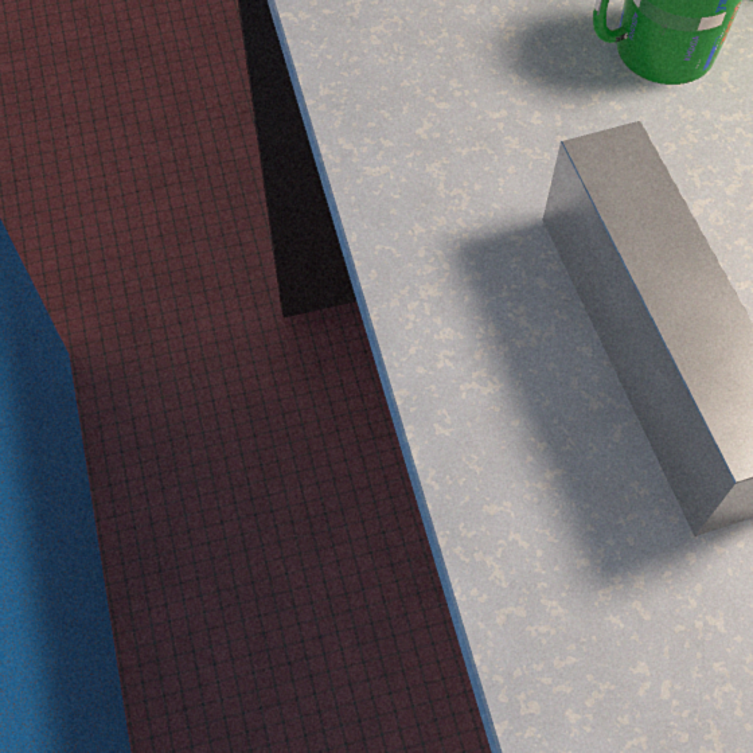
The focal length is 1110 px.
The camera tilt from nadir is 27 deg.
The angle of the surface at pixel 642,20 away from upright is 2 deg.
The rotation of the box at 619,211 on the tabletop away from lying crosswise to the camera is 72 deg.
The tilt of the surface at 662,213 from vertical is 90 deg.
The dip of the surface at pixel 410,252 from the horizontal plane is 0 deg.
